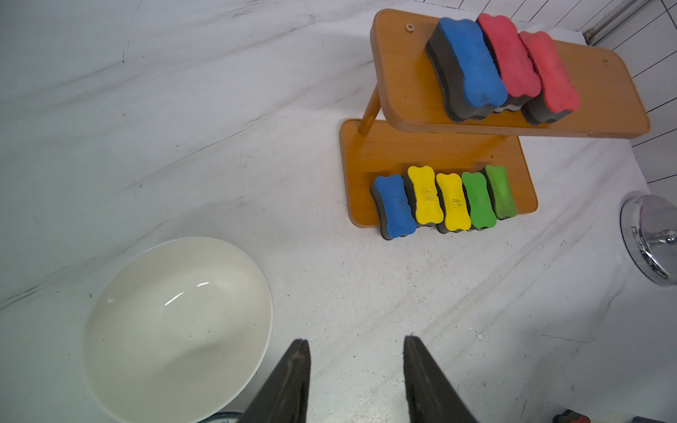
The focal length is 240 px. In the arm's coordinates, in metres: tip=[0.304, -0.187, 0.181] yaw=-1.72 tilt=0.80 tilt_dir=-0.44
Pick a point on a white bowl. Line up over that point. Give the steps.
White bowl: pixel (175, 322)
Where the gripper would land: (305, 311)
Gap right in the image ≈ -0.119 m
Gap up in the image ≈ -0.006 m
Image right, in the arm's axes = (cos(yaw), sin(yaw)) = (cos(-1.72), sin(-1.72)) = (-0.149, -0.989)
Image up, in the arm's axes = (-sin(yaw), cos(yaw)) = (0.989, -0.149)
Move = gap right × image right + gap up × image up = -0.119 × (-0.149, -0.989) + (-0.006) × (0.989, -0.149) = (0.012, 0.119) m
New position = tip + move = (0.304, -0.187) + (0.012, 0.119) = (0.316, -0.068) m
Length of the move = √(0.012² + 0.119²) = 0.120 m
Lined up to begin with (within 0.02 m)? 0.120 ≥ 0.02, so no
